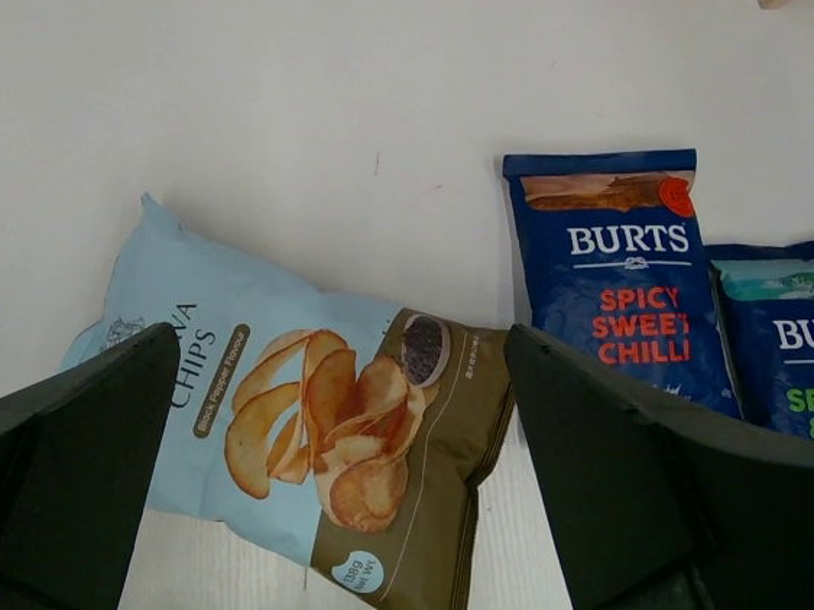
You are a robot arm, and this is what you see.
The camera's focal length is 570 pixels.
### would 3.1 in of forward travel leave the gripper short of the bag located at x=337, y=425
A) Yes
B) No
B

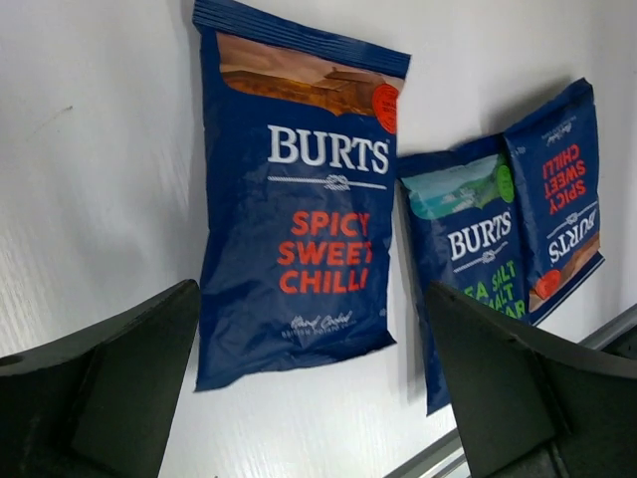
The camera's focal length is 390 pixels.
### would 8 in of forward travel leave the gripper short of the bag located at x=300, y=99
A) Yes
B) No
B

